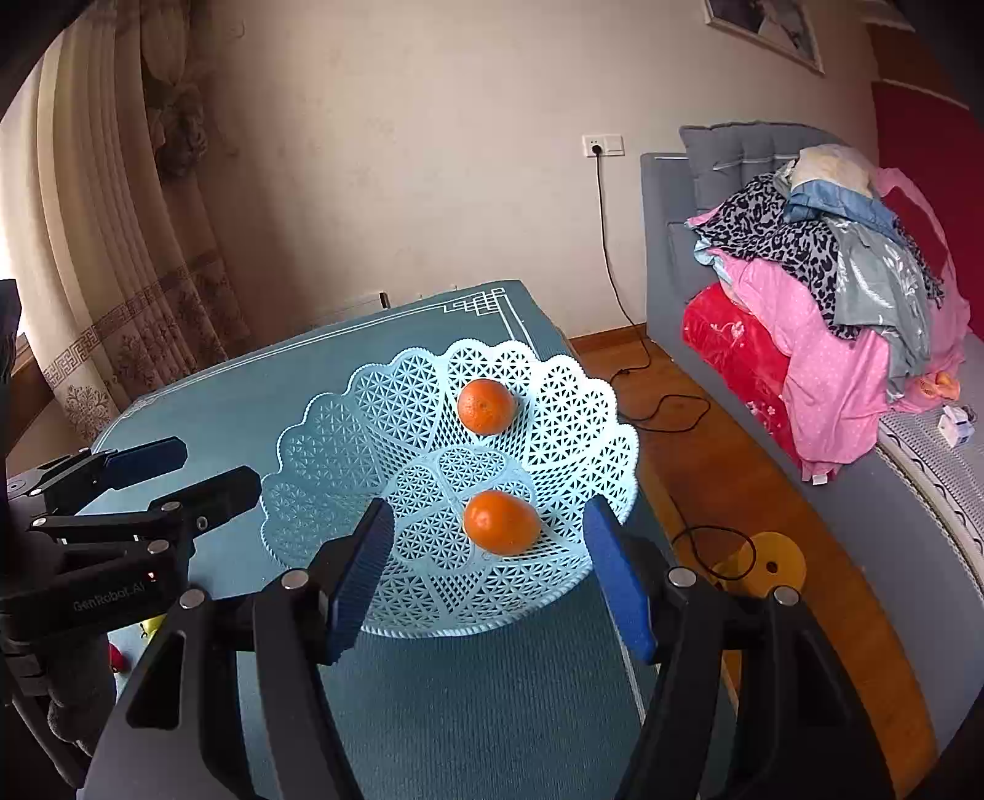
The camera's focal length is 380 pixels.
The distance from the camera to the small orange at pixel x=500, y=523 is 18 cm.
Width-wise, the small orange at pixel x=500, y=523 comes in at 4 cm.
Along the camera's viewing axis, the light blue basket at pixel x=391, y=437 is 27 cm out.
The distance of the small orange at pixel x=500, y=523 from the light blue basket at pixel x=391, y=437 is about 12 cm.
